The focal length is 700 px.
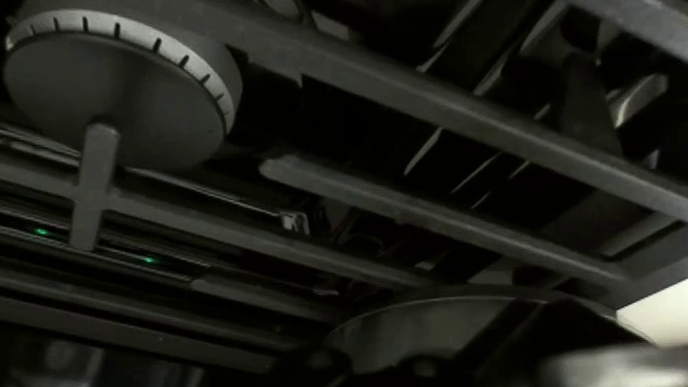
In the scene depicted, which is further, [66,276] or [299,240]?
[66,276]

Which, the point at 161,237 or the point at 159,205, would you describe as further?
the point at 161,237

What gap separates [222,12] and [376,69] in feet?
0.120

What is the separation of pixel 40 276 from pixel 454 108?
0.694 feet

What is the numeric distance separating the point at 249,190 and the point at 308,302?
6.2 centimetres

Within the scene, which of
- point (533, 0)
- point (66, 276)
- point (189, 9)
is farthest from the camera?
point (66, 276)

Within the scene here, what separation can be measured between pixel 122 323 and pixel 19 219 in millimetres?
89

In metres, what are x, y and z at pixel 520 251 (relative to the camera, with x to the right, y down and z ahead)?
(0.060, 0.019, 0.233)

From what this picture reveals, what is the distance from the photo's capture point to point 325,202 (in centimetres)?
26.3

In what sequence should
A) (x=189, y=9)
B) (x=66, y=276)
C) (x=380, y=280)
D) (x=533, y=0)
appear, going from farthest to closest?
(x=66, y=276)
(x=380, y=280)
(x=533, y=0)
(x=189, y=9)

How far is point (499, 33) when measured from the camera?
0.199 metres

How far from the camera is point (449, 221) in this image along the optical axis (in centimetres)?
22.2

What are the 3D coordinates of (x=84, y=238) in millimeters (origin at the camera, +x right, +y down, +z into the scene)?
(-92, 17, 262)

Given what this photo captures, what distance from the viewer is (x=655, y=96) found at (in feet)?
0.675

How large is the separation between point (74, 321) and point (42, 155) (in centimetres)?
13.4

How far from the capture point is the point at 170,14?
16.0 centimetres

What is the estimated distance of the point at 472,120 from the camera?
0.582 feet

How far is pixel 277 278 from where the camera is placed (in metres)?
0.299

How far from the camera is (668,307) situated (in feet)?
1.028

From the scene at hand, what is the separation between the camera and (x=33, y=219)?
274 millimetres

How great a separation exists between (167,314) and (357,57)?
0.196 meters

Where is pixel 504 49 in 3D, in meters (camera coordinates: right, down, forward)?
(0.046, -0.041, 0.203)

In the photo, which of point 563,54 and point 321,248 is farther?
point 321,248
